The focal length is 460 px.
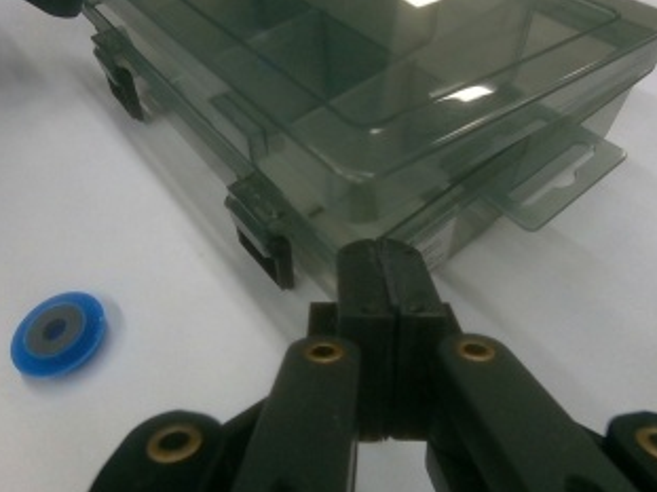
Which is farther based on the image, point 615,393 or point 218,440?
point 615,393

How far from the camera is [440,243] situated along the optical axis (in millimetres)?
136

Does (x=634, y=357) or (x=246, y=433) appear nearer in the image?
(x=246, y=433)

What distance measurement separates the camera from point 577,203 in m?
0.164

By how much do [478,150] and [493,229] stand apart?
0.154 ft

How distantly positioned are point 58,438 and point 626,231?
0.629 ft

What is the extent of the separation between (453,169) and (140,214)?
0.121 meters

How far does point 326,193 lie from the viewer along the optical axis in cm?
10.3

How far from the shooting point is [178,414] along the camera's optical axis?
6.1 centimetres

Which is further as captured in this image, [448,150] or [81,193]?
[81,193]

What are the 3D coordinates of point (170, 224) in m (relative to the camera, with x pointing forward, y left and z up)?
(0.175, 0.060, 0.008)

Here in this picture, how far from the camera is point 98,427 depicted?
0.133m

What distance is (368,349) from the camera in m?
0.077

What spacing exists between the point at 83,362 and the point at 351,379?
116mm

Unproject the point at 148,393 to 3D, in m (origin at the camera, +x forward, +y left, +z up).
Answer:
(0.138, 0.054, -0.044)

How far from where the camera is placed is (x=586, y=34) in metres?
0.152

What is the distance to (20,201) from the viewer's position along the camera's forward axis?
190mm
